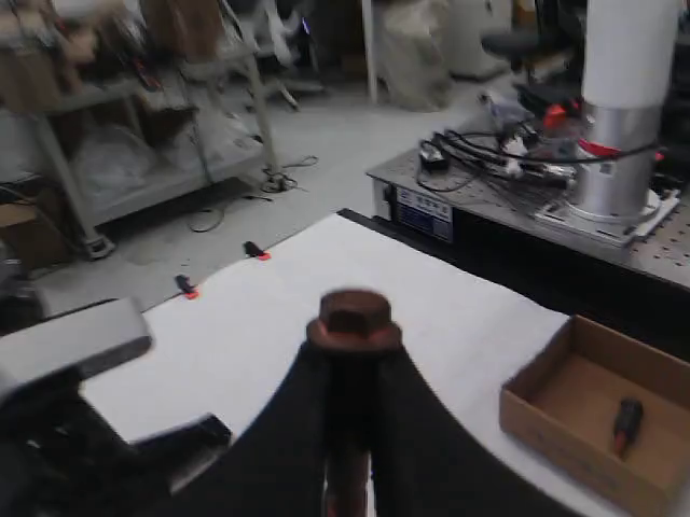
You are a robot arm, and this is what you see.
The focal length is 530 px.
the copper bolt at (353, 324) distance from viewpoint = 10 cm
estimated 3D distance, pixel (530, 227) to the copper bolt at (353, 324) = 72 cm
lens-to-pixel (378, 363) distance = 11 cm
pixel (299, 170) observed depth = 306 cm
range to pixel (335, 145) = 339 cm
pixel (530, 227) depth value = 78 cm
